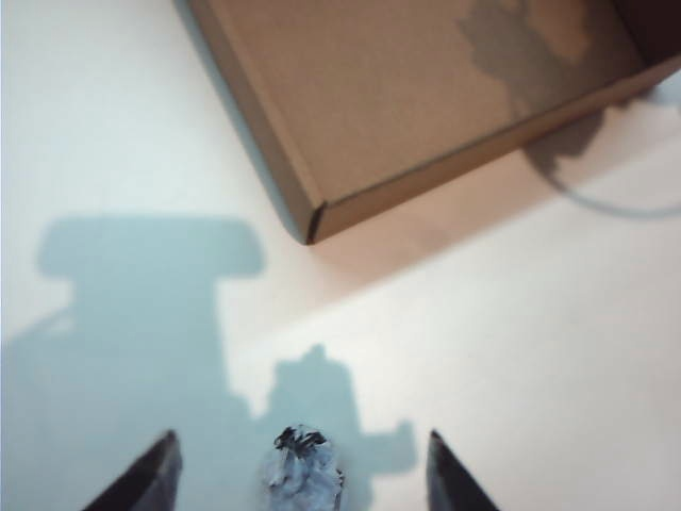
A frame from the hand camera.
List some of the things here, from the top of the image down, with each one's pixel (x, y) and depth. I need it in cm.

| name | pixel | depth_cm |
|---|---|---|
| brown cardboard box | [356, 110] | 22.8 |
| crumpled plastic wrapper | [301, 473] | 18.8 |

